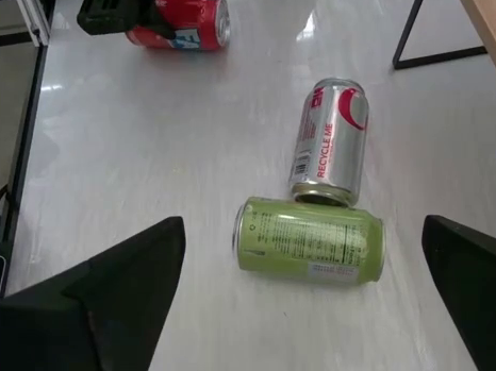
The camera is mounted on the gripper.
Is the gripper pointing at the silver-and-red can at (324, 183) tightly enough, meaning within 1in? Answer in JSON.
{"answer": false}

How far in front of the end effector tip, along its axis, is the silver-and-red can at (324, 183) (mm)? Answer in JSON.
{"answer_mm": 176}

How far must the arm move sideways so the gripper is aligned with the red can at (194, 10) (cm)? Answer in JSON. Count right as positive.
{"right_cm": -9.8}

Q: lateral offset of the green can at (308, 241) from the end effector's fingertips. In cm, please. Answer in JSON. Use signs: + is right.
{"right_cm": 1.7}

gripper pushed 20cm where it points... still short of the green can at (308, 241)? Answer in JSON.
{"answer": false}

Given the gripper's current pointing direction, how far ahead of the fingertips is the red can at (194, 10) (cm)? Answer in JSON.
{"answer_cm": 32.5}

